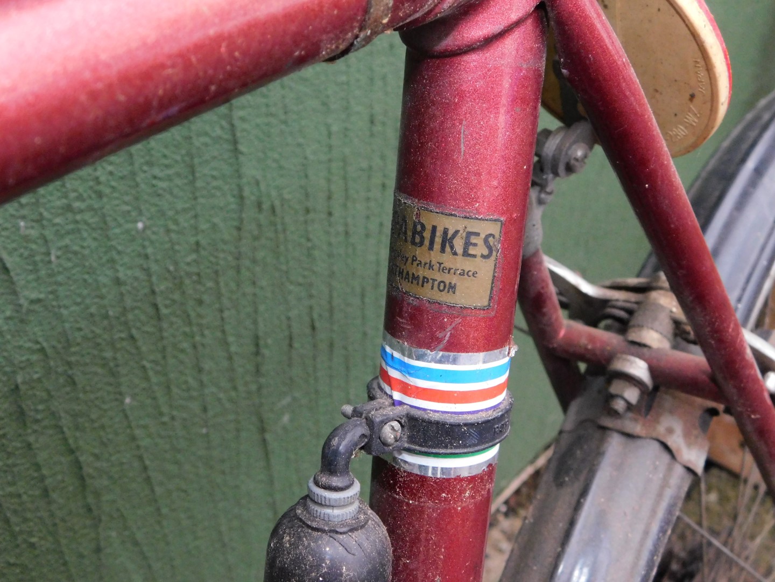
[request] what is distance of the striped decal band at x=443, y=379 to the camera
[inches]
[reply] 11.0 inches
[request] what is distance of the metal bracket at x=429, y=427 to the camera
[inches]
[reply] 11.1 inches
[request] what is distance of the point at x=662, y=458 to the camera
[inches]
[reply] 14.9 inches
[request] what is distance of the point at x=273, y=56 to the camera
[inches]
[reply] 8.6 inches
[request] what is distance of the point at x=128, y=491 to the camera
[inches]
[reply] 16.3 inches
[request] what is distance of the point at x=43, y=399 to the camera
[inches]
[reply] 14.5 inches
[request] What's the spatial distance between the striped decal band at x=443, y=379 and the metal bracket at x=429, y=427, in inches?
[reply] 0.5 inches
